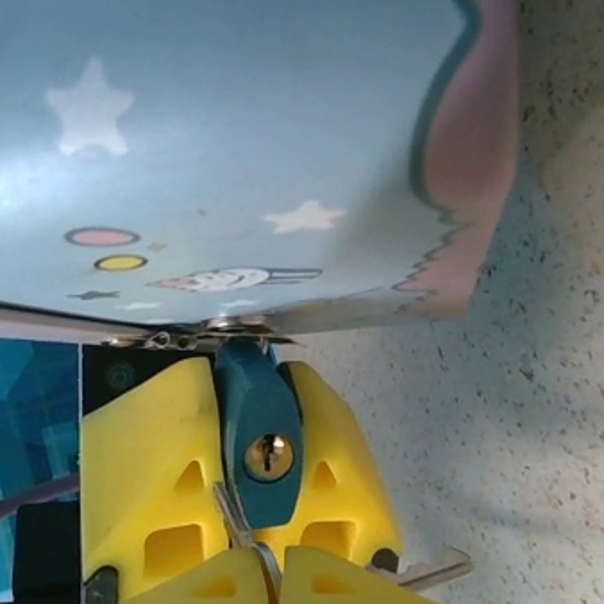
the padlock near (267, 422) how wide
Use m. Number only. 0.013
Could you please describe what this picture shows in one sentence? A yellow gripper is around a teal padlock at the latch of a pale blue and pink decorated box, with silver keys nearby and a speckled pale surface behind.
how long the padlock near (267, 422) is in m? Number only. 0.032
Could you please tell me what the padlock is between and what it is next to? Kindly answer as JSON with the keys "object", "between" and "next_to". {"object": "padlock", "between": "yellow gripper fingers", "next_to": "decorated box"}
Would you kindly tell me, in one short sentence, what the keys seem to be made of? They seem to be made of silver-coloured metal.
